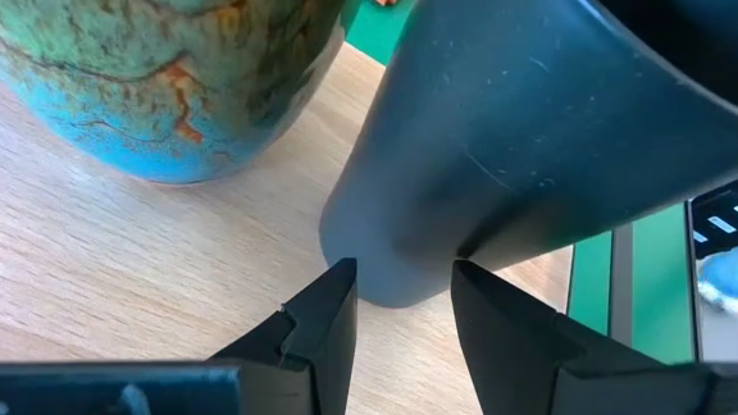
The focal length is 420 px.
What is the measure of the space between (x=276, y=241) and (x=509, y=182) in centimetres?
10.9

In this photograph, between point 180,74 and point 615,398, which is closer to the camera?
point 615,398

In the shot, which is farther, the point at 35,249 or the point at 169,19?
the point at 35,249

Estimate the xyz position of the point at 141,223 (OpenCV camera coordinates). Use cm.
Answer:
(-8.2, 0.6, 14.9)

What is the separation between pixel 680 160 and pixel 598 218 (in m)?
0.02

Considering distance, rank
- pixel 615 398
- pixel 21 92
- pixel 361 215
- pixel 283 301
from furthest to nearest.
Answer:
pixel 283 301
pixel 361 215
pixel 21 92
pixel 615 398

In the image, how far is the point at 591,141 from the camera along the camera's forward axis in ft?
0.21

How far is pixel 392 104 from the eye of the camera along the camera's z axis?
9.5cm

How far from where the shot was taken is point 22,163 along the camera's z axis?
0.14 meters

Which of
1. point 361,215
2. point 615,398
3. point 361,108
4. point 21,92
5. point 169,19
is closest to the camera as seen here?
point 615,398

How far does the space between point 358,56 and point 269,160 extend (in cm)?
8.8

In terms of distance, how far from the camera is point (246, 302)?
0.499ft

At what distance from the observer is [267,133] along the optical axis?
4.53 inches

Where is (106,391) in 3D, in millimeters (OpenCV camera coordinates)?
(-22, 16, 35)

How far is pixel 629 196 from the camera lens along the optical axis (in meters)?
0.07

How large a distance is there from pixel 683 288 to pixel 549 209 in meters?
0.57

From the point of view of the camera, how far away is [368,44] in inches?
18.21

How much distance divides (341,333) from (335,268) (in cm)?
2.2

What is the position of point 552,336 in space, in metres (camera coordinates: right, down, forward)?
(0.029, 0.020, 0.065)

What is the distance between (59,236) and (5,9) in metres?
0.09

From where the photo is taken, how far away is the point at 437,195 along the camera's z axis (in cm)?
9.5

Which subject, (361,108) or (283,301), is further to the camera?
(361,108)

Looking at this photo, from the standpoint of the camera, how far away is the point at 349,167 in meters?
0.13
